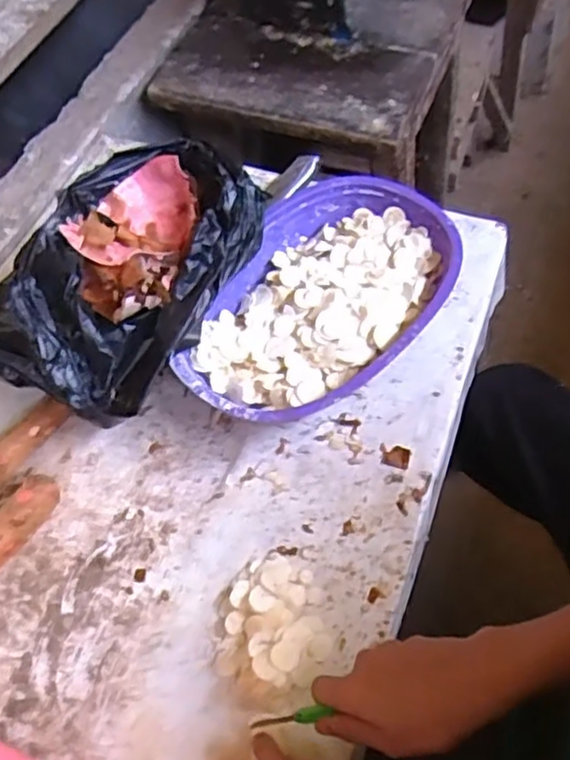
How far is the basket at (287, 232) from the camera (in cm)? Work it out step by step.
Edge pixels: (405, 185), (250, 422)
Actual size ≈ 28.2 cm
Size in pixels = √((405 - 250)² + (422 - 185)²) = 283 px
Focal length ≈ 680 px
Depth = focal length · actual size / size in pixels = 680 · 28.2 / 283 = 67.8 cm
